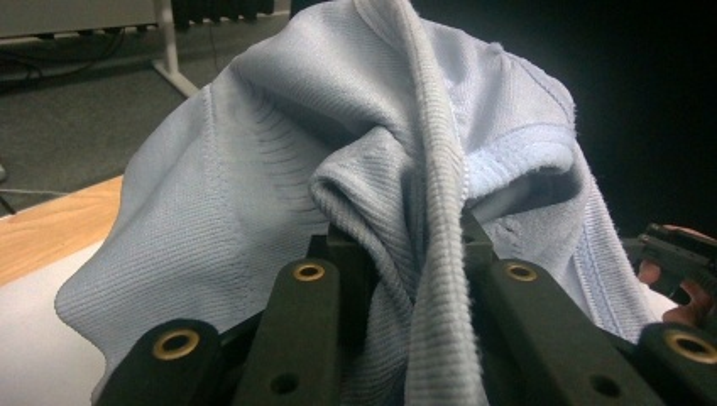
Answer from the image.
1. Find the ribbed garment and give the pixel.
column 355, row 168
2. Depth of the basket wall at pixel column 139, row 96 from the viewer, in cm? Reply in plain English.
I can't find the basket wall in this picture.
